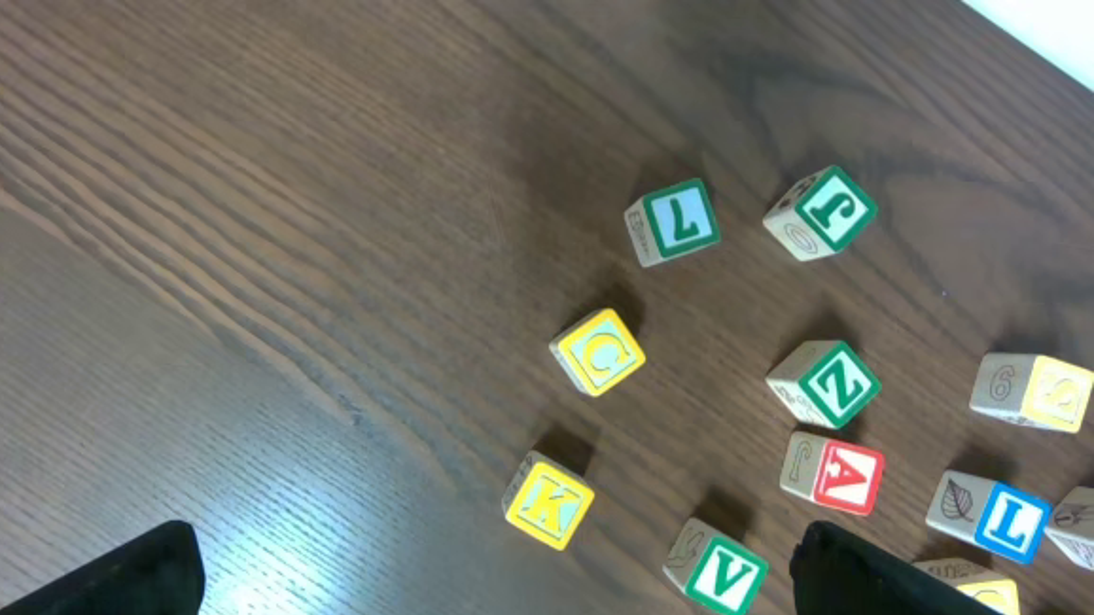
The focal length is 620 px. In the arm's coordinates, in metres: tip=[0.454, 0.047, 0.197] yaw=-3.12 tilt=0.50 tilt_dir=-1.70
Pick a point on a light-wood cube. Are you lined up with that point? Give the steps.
Light-wood cube: at (1032, 388)
Where the gripper would land: (456, 427)
Error right in the picture ≈ 0.265 m
Error up in the picture ≈ 0.021 m
Picture right, in the arm's axes = (cos(yaw), sin(yaw)) = (cos(-3.12), sin(-3.12)) = (-1.000, -0.022)
Picture up, in the arm's axes = (-sin(yaw), cos(yaw)) = (0.022, -1.000)
Move = error right × picture right + error up × picture up = 0.265 × (-1.000, -0.022) + 0.021 × (0.022, -1.000) = (-0.265, -0.027) m
Target = tip + move = (0.454, 0.047) + (-0.265, -0.027) = (0.189, 0.020) m
Length of the move = √((-0.265)² + (-0.027)²) = 0.266 m
Lined up (within 0.02 m)? 0.266 ≥ 0.02, so no
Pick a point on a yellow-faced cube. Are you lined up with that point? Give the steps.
Yellow-faced cube: at (595, 349)
Where the gripper would land: (456, 427)
Error right in the picture ≈ 0.060 m
Error up in the picture ≈ 0.038 m
Picture right, in the arm's axes = (cos(yaw), sin(yaw)) = (cos(-3.12), sin(-3.12)) = (-1.000, -0.022)
Picture up, in the arm's axes = (-sin(yaw), cos(yaw)) = (0.022, -1.000)
Move = error right × picture right + error up × picture up = 0.060 × (-1.000, -0.022) + 0.038 × (0.022, -1.000) = (-0.059, -0.039) m
Target = tip + move = (0.454, 0.047) + (-0.059, -0.039) = (0.395, 0.008) m
Length of the move = √((-0.059)² + (-0.039)²) = 0.071 m
Lined up (within 0.02 m)? 0.071 ≥ 0.02, so no
